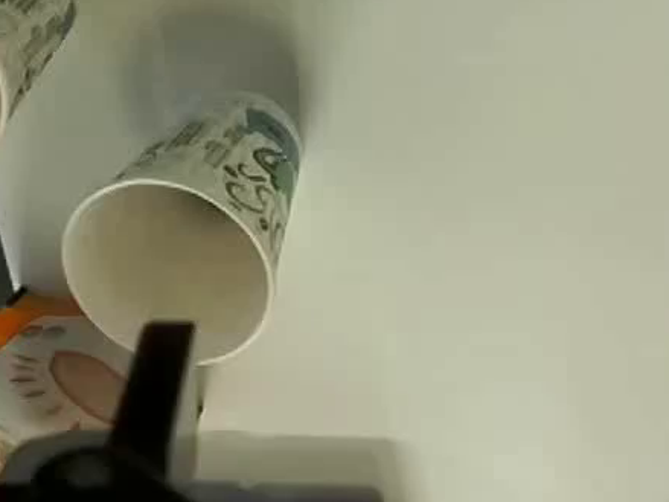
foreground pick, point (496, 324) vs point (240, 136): point (240, 136)
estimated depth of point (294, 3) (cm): 49.4
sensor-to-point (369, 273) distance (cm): 56.5
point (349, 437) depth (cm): 62.5
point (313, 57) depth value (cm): 50.7
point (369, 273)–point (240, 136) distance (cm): 11.6
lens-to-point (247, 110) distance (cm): 50.8
